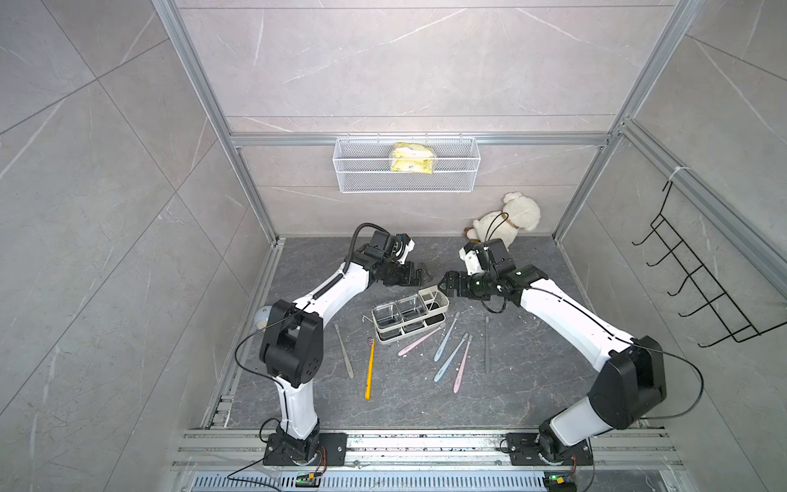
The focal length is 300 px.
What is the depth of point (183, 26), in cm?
72.7
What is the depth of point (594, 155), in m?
0.993
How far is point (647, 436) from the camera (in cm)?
78.8
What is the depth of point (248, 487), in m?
0.711
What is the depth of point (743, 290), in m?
0.604
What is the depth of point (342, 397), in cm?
83.6
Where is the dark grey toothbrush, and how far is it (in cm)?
(487, 356), 90.6 cm
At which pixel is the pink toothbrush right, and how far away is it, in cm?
(459, 371), 87.6 cm
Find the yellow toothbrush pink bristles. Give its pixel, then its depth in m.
(367, 395), 0.831 m
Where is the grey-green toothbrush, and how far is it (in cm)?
(347, 361), 89.4 cm
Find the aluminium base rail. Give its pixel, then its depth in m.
(208, 461), 0.742 m
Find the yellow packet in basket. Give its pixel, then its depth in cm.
(410, 157), 89.1 cm
